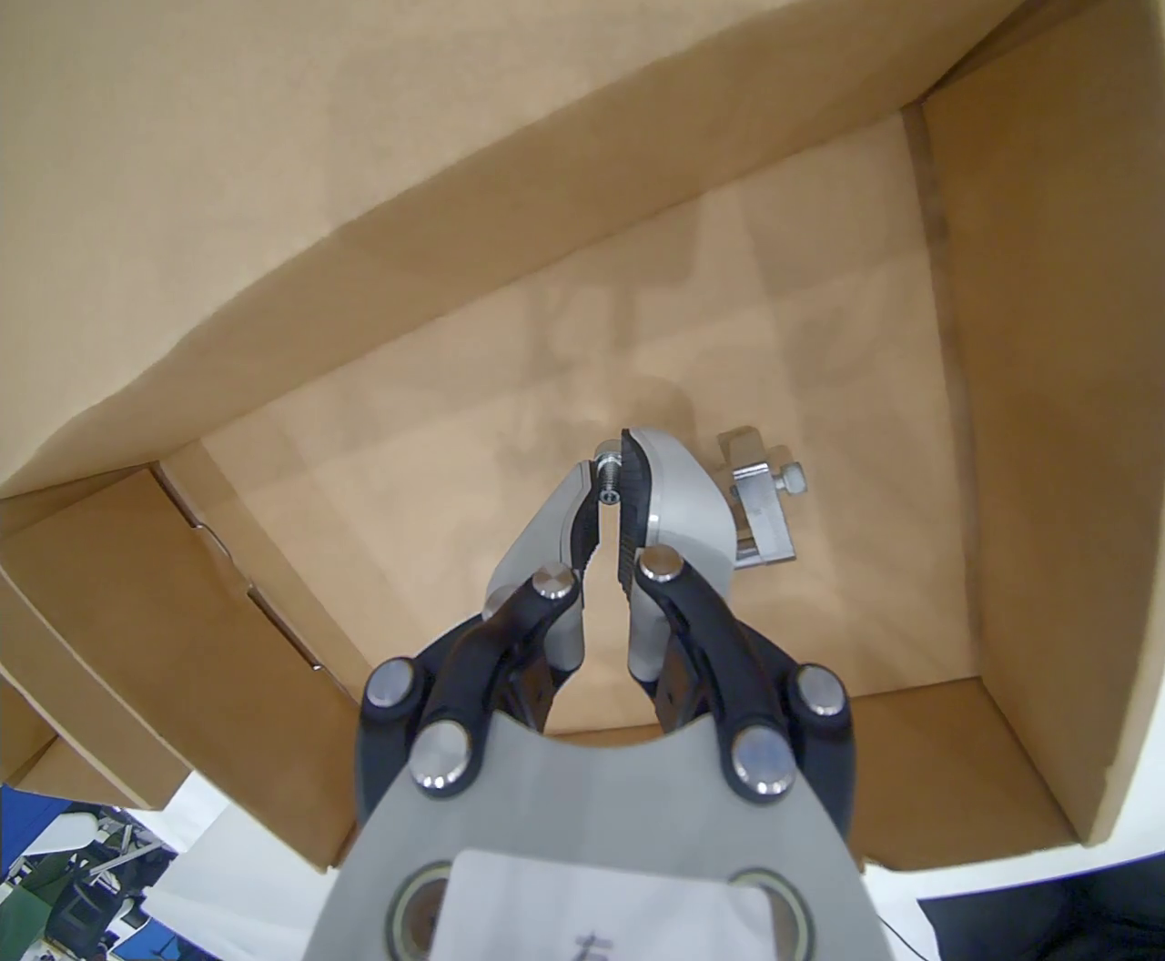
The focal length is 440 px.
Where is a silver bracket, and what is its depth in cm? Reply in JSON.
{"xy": [750, 481], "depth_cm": 12.1}
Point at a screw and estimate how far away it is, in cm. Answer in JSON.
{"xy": [608, 455], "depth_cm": 12.8}
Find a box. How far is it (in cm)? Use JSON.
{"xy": [410, 258], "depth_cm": 8.7}
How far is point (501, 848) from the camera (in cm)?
5.0
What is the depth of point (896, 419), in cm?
12.9
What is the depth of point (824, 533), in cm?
14.9
